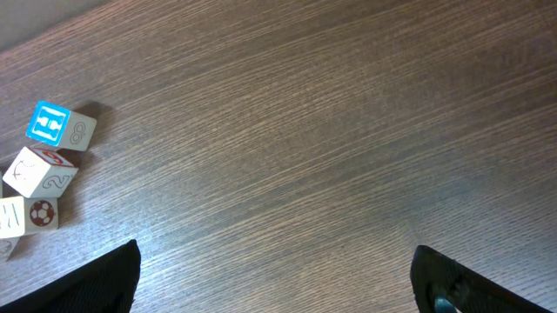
Query: Suppose the gripper picks items starting from the bottom of the frame and working up. Which of the cube at 61,127 or the red drawing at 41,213 does it pick second? Answer in JSON.
Result: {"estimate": "the cube"}
Query: If the red drawing were pushed directly away from the centre of the photo, which way would it move in the image, right or left? Answer in JSON.
Result: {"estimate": "left"}
Query: In a sideways sweep starting at the far left edge of the camera view, does the gripper line up with the cube at 61,127 after or before its current spot? Answer in JSON.
Result: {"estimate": "before"}
Query: To bring the red drawing within the gripper's grasp, should the gripper travel toward the camera image's left side? Answer in JSON.
Result: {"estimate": "yes"}
Query: Turn this photo upside down. Is the cube at 61,127 then to the left or right of the gripper? Answer in JSON.
Result: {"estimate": "right"}
